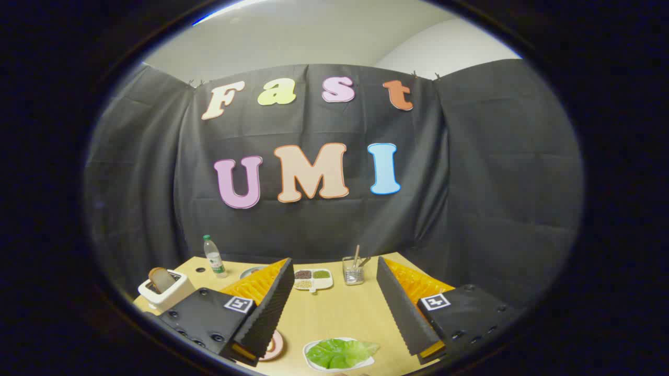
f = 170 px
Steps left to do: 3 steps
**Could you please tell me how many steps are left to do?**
There are 3 steps left to do.

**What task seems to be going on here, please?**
Probably preparing or handling food

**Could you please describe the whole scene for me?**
A fisheye view shows two black and orange gripper jaws reaching over a pale wooden table. On the table are a plastic bottle, a white container with something brown in it, a sectioned white dish, a clear holder with utensils and a dish of green leaves. Behind it, a black curtain carries colourful letters spelling "Fast UMI".

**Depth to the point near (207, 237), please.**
Approx. 510 mm

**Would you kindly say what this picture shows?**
It shows a gripper's two jaws above a table set with food and containers, in front of a black curtain with colourful letters.

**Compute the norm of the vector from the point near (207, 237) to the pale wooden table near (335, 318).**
Approx. 573 mm

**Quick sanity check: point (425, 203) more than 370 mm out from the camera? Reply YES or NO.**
YES

